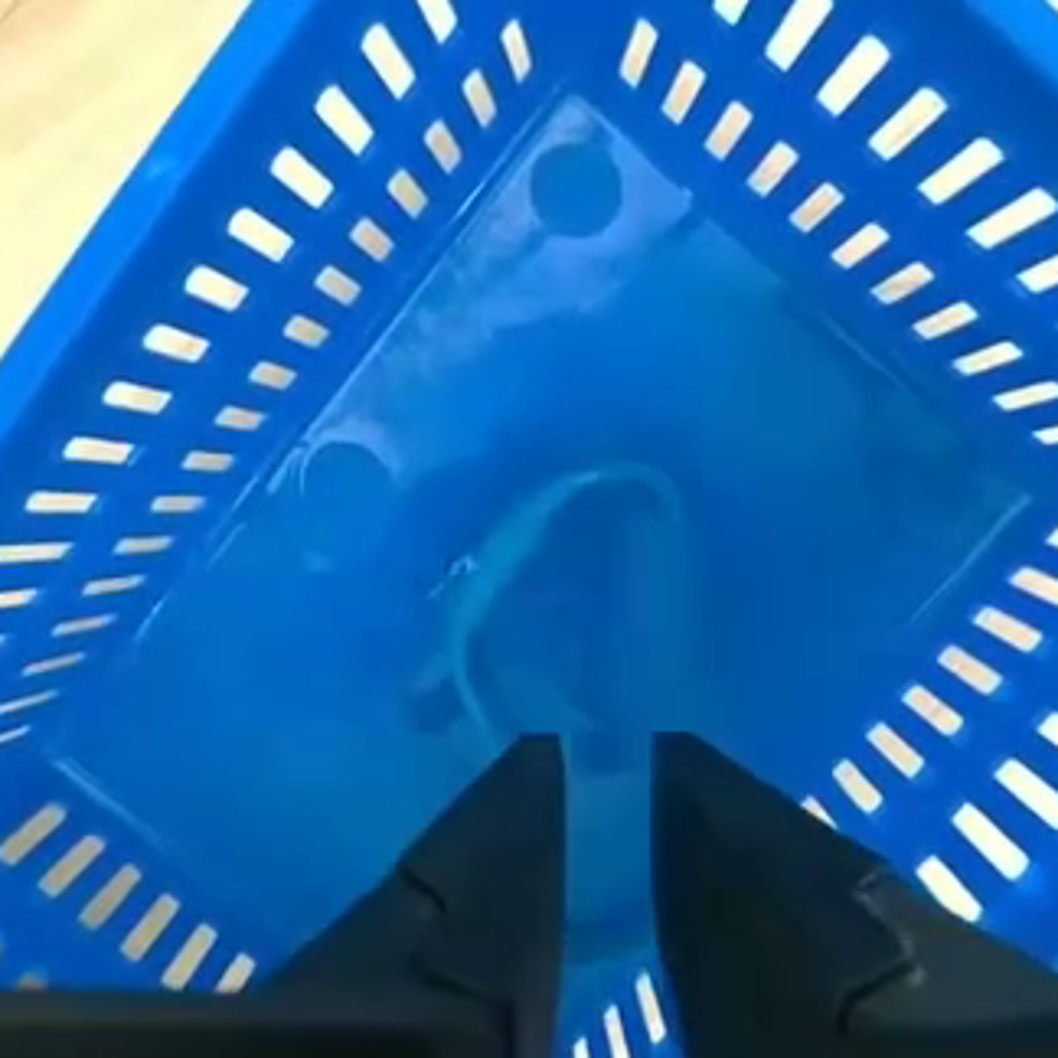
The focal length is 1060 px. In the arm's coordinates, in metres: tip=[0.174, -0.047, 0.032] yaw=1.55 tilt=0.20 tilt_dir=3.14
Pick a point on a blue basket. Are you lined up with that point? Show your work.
Blue basket: pixel (589, 426)
Spot straight below the gripper: (575, 689)
Error right in the picture ≈ 0.002 m
Error up in the picture ≈ 0.037 m
Picture right, in the arm's axes = (cos(yaw), sin(yaw)) = (cos(1.55), sin(1.55)) = (0.021, 1.000)
Picture up, in the arm's axes = (-sin(yaw), cos(yaw)) = (-1.000, 0.021)
Move = error right * picture right + error up * picture up = 0.002 * (0.021, 1.000) + 0.037 * (-1.000, 0.021) = (-0.037, 0.003) m
New position = tip + move = (0.174, -0.047) + (-0.037, 0.003) = (0.137, -0.044) m
Length of the move = sqrt((-0.037)^2 + 0.003^2) = 0.037 m
Lined up (within 0.02 m)? 0.037 >= 0.02, so no
